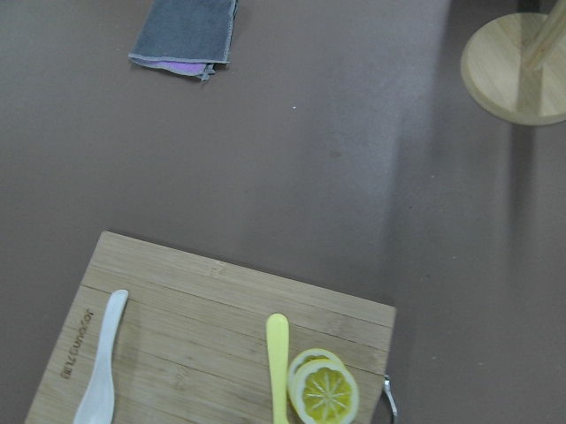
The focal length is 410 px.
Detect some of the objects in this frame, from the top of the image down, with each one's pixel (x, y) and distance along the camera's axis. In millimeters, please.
1. gray cloth: [184, 37]; 545 mm
2. round wooden stand: [514, 66]; 470 mm
3. yellow plastic utensil: [277, 325]; 397 mm
4. wooden cutting board: [189, 347]; 408 mm
5. lemon slice: [310, 354]; 385 mm
6. silver metal handle: [386, 385]; 385 mm
7. lemon slice: [323, 390]; 367 mm
8. white spoon: [96, 406]; 392 mm

